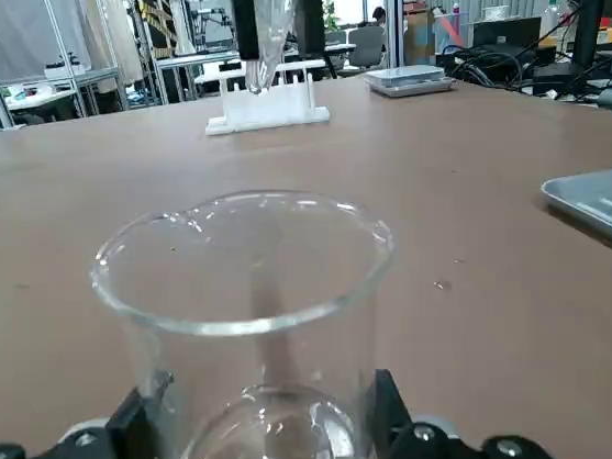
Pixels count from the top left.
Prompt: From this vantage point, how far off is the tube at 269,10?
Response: 20.1 centimeters.

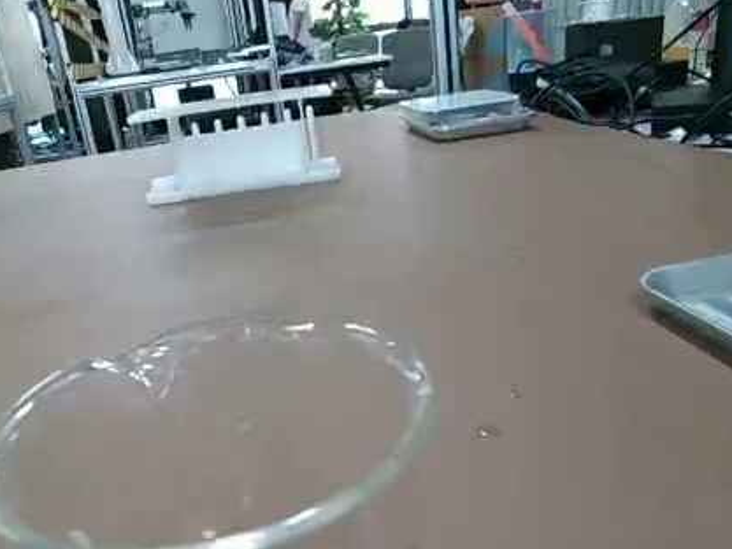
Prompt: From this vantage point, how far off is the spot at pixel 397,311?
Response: 40.0 centimeters.

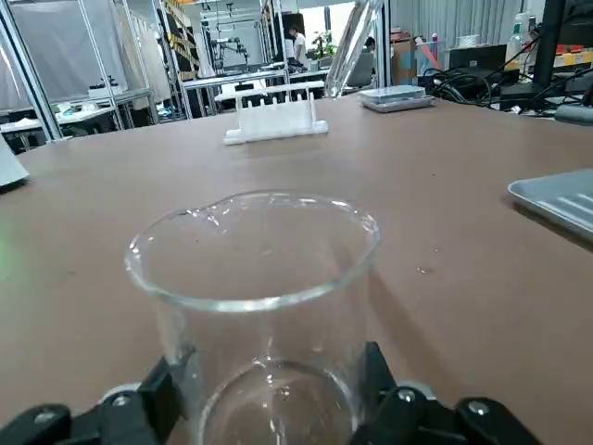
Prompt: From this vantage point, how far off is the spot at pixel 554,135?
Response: 52.5 centimeters.

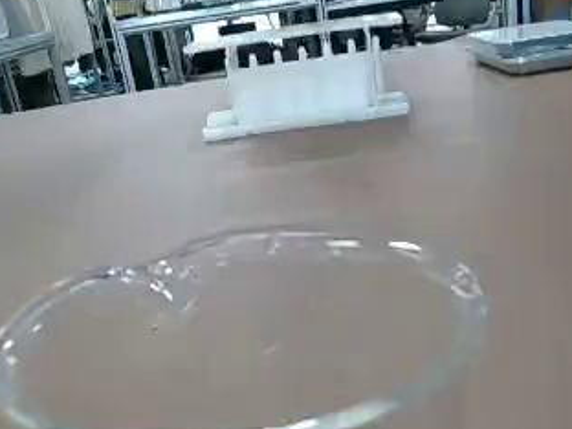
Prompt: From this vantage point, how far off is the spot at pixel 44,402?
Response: 13.5 centimeters.

